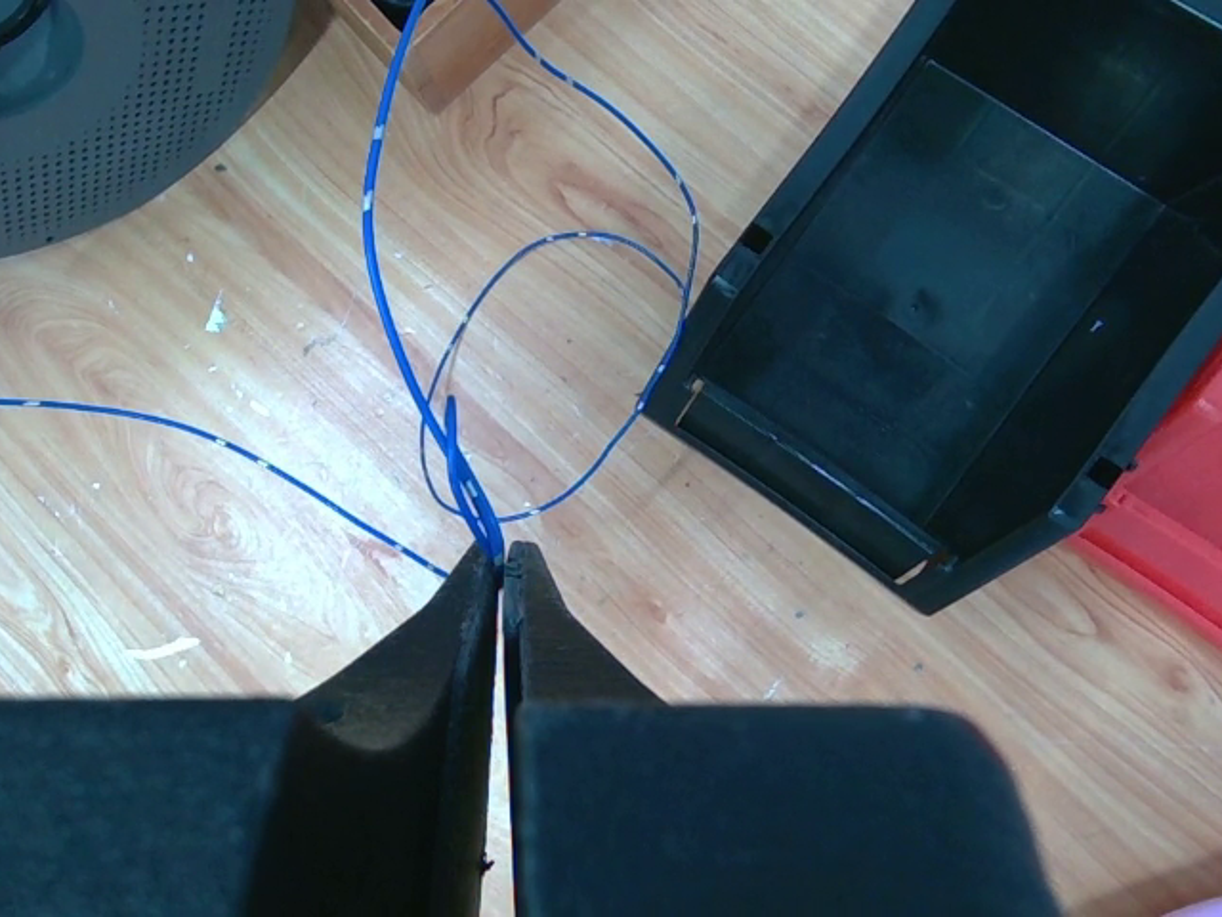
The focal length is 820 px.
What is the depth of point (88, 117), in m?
0.283
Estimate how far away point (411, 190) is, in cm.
32.8
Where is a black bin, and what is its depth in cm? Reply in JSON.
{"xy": [1074, 167], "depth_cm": 29.3}
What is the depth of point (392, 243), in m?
0.328
